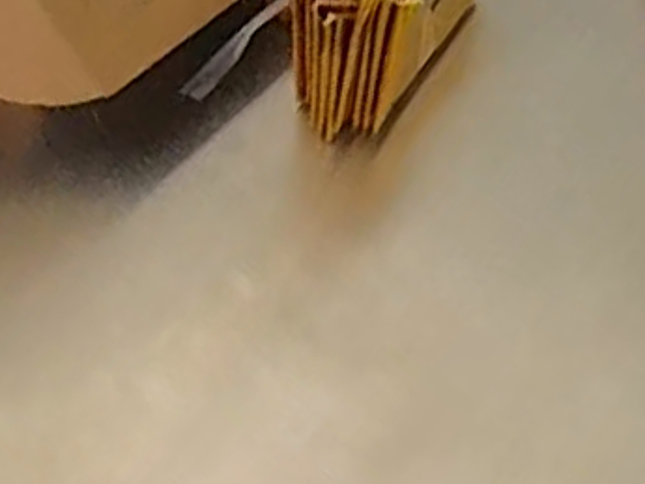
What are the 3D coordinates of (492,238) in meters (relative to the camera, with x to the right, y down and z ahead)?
(0.067, -0.001, 0.417)

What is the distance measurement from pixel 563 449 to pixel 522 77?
0.167 metres

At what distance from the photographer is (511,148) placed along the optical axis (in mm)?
436

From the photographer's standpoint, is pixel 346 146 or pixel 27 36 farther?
pixel 346 146

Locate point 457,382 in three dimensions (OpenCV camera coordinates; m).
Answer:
(0.049, 0.051, 0.384)

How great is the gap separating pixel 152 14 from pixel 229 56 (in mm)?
35

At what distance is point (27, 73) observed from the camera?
39.0cm

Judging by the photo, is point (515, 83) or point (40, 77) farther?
point (515, 83)

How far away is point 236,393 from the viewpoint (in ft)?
1.252

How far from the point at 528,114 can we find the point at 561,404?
130 mm

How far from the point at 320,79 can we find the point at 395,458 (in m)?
0.145

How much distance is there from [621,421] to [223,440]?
14.2cm

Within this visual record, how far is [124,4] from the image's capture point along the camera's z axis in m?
0.401

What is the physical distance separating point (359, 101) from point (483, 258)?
78 mm

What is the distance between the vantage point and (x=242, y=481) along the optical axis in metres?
0.364

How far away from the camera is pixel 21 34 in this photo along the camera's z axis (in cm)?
38.4

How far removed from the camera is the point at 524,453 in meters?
0.370

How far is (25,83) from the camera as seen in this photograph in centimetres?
39.1

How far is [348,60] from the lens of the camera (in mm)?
389

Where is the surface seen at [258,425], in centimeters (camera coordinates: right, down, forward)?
(-2.2, 6.4, 37.6)
